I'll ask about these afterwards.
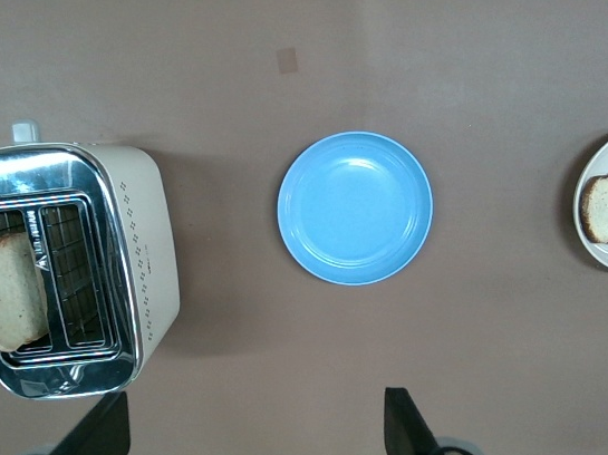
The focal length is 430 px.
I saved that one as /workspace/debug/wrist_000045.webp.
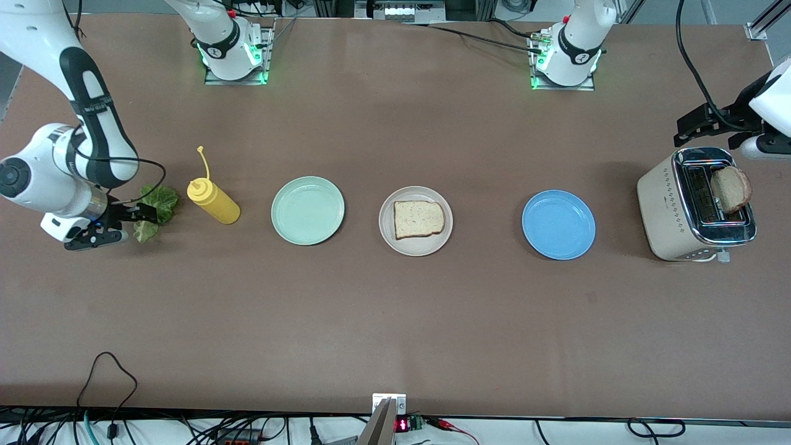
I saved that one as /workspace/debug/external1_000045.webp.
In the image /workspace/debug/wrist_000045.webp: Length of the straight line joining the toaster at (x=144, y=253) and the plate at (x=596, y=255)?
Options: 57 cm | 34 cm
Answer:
57 cm
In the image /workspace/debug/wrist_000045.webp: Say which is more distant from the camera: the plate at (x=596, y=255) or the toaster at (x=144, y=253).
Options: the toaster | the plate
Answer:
the plate
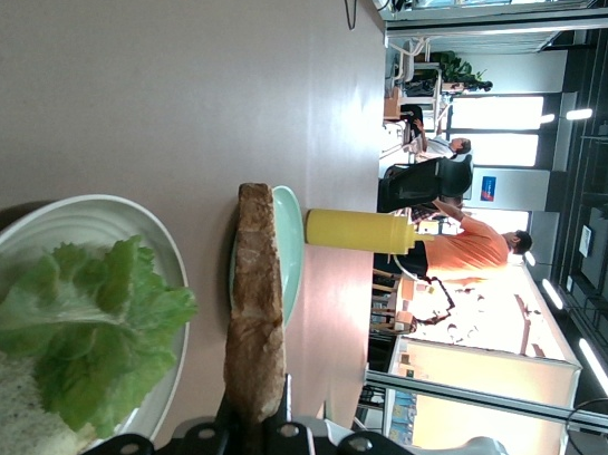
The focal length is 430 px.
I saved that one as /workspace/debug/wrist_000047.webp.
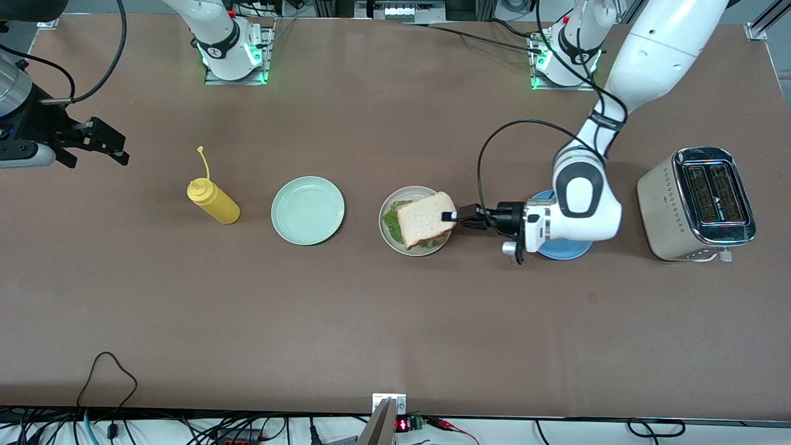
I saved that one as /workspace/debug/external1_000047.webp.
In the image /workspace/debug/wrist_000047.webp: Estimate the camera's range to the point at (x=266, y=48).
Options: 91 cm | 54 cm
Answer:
54 cm
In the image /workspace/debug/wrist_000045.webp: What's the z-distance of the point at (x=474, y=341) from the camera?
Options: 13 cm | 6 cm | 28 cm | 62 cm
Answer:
62 cm
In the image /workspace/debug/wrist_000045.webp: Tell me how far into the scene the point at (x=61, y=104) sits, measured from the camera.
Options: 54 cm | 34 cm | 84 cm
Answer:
54 cm
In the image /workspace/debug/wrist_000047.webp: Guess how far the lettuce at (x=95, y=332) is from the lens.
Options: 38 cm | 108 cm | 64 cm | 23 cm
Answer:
23 cm
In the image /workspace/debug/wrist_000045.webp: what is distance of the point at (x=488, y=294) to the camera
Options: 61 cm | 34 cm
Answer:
61 cm
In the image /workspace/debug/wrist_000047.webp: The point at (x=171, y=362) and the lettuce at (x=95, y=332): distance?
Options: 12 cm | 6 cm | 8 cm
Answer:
6 cm
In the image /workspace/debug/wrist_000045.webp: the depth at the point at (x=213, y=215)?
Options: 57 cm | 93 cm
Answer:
57 cm
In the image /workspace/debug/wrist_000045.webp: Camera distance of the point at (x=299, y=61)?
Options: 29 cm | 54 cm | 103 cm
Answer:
54 cm
